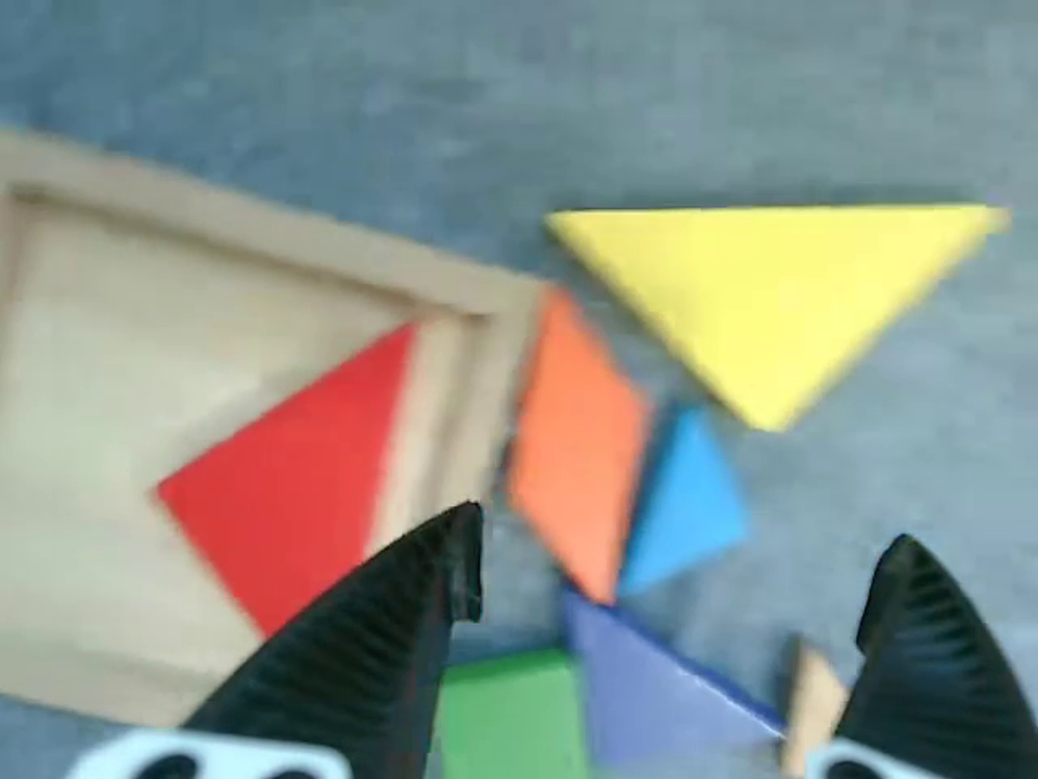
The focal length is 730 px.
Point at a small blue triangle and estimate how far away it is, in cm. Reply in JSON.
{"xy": [686, 503], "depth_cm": 16.7}
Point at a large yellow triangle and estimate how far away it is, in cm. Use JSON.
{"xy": [779, 292], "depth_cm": 15.8}
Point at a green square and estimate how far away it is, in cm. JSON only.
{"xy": [516, 714], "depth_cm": 17.2}
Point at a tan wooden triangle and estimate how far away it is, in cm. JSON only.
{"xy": [810, 706], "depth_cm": 18.4}
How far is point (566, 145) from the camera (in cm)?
16.0
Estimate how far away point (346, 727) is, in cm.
7.9
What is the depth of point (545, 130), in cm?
15.9
